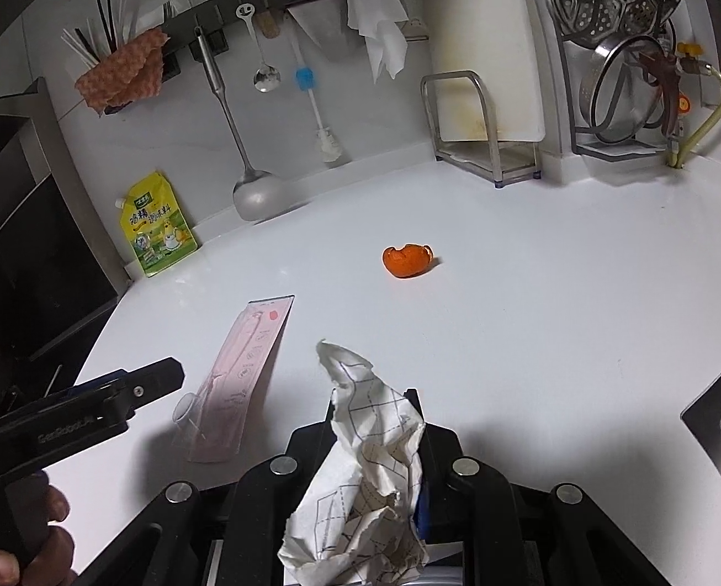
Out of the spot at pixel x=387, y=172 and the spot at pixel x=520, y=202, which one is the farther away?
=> Farther: the spot at pixel x=387, y=172
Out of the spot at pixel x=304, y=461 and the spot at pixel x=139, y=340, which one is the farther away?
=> Farther: the spot at pixel x=139, y=340
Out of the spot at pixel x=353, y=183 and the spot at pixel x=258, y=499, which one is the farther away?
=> Farther: the spot at pixel x=353, y=183
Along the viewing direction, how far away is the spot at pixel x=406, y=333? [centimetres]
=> Looks like 25.1 cm.
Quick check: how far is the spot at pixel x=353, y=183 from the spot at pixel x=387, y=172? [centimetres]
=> Looks like 6.9 cm.
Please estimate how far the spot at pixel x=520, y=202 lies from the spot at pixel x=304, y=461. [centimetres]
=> Around 40.4 cm, point to point.
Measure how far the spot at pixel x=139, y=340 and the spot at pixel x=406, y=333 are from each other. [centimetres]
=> It's about 35.4 cm.
